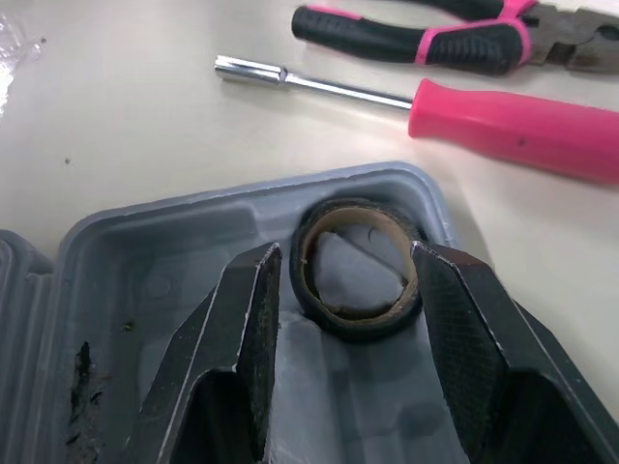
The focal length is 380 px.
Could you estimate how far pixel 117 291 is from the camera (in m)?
0.12

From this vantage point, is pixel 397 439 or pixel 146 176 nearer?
pixel 397 439

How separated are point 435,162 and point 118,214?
4.44 inches

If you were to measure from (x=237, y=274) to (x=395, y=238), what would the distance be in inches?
2.45

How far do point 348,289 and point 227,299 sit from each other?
0.183ft

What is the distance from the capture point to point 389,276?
0.12 m

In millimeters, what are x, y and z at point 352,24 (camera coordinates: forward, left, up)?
(153, -17, 84)

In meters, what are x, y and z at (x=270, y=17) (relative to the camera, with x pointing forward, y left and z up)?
(0.189, 0.020, 0.107)

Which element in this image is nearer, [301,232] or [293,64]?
[301,232]

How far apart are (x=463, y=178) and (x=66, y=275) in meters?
0.14

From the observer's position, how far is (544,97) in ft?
0.50

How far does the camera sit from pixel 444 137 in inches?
5.60

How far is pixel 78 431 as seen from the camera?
10.1 cm

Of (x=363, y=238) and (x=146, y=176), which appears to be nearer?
(x=363, y=238)

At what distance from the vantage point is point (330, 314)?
0.11 m

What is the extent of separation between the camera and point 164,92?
0.570ft

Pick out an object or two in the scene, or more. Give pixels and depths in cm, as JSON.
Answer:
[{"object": "tape roll", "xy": [357, 326], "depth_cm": 10.9}]

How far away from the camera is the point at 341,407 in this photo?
4.17 inches
